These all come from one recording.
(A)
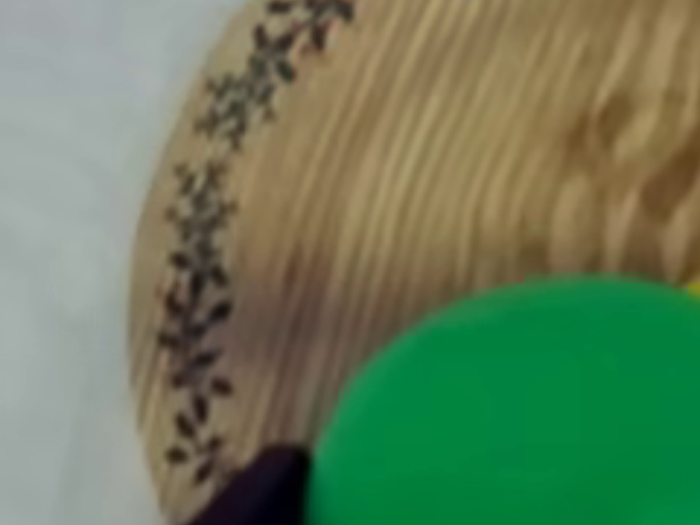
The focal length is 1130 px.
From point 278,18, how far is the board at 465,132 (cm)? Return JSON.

{"value_cm": 6.8}

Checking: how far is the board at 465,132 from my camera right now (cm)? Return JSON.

{"value_cm": 33.8}

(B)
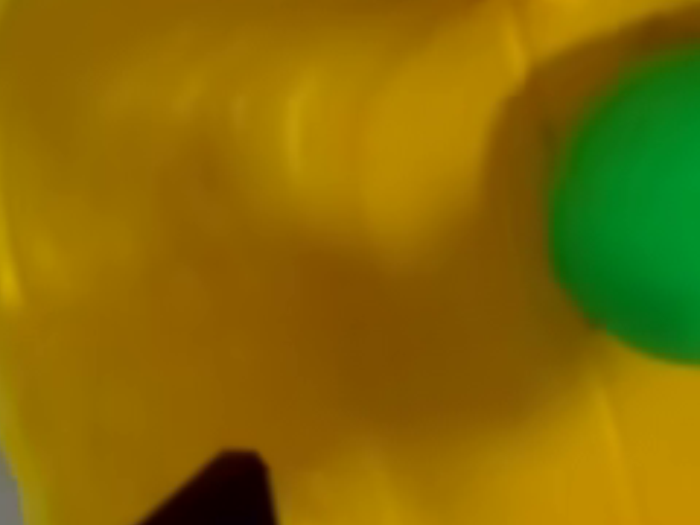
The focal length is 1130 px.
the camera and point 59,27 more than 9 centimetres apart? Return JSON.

{"value": true}

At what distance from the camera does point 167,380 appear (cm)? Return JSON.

{"value_cm": 23.2}

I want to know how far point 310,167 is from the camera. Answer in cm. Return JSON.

{"value_cm": 25.7}

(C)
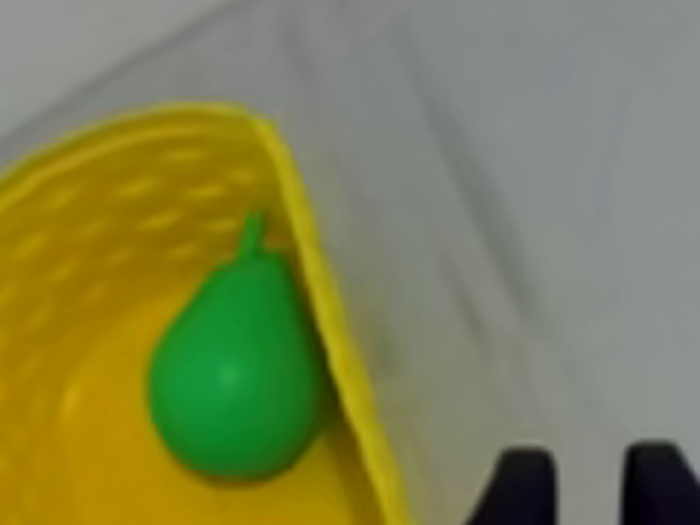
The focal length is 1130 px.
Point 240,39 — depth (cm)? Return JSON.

{"value_cm": 55.7}

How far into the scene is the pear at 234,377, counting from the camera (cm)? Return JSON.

{"value_cm": 39.9}

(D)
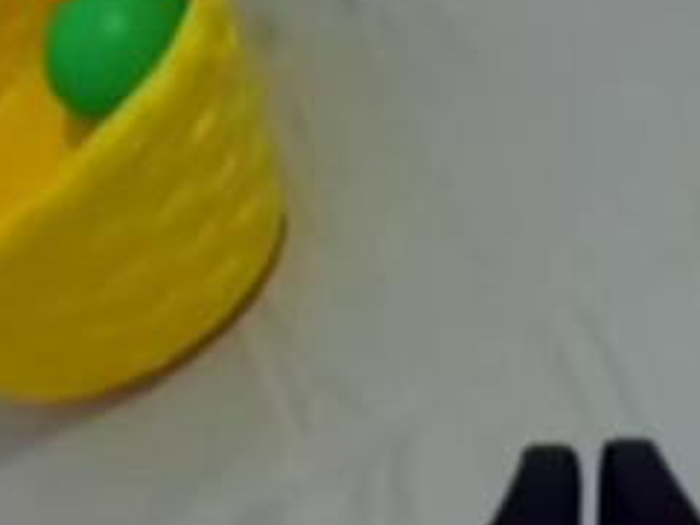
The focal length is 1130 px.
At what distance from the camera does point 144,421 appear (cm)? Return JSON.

{"value_cm": 43.0}

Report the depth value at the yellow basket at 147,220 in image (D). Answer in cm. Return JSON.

{"value_cm": 35.8}

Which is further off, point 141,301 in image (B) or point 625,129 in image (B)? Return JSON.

{"value": "point 141,301 in image (B)"}

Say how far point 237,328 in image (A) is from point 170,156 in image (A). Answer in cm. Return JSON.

{"value_cm": 5.8}

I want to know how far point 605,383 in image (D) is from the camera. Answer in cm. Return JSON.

{"value_cm": 35.2}

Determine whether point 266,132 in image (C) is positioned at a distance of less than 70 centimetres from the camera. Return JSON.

{"value": true}

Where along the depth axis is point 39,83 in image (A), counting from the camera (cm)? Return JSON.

{"value_cm": 38.1}

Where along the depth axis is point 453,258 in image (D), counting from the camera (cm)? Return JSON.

{"value_cm": 40.2}

